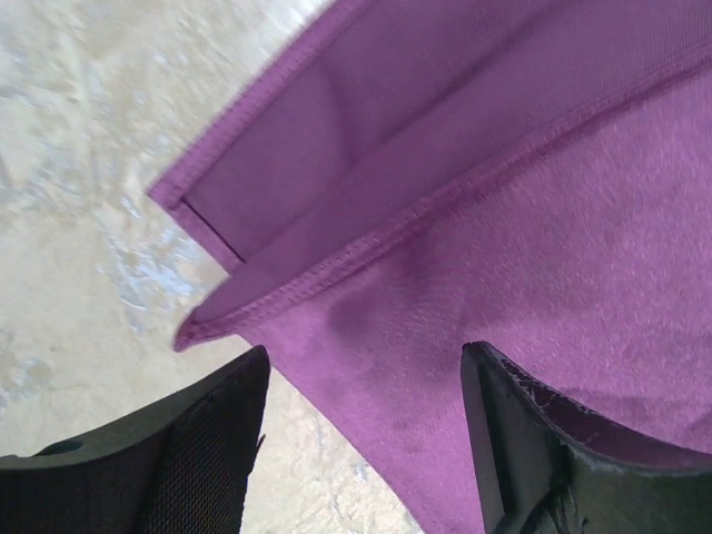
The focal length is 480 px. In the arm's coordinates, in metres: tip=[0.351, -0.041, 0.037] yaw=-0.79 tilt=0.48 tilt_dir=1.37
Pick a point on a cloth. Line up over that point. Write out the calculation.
Cloth: pixel (545, 177)
Going straight down, the gripper lands at: (391, 319)
Gap right in the picture ~ 0.045 m
Gap up in the picture ~ 0.054 m
Picture right, in the arm's axes = (cos(yaw), sin(yaw)) = (cos(-0.79), sin(-0.79)) = (0.704, -0.710)
Picture up, in the arm's axes = (-sin(yaw), cos(yaw)) = (0.710, 0.704)
Move = gap right * picture right + gap up * picture up = 0.045 * (0.704, -0.710) + 0.054 * (0.710, 0.704) = (0.070, 0.006) m
New position = tip + move = (0.351, -0.041) + (0.070, 0.006) = (0.421, -0.035) m
Length of the move = sqrt(0.070**2 + 0.006**2) = 0.070 m
Lined up before moving (within 0.02 m)? 0.070 >= 0.02, so no
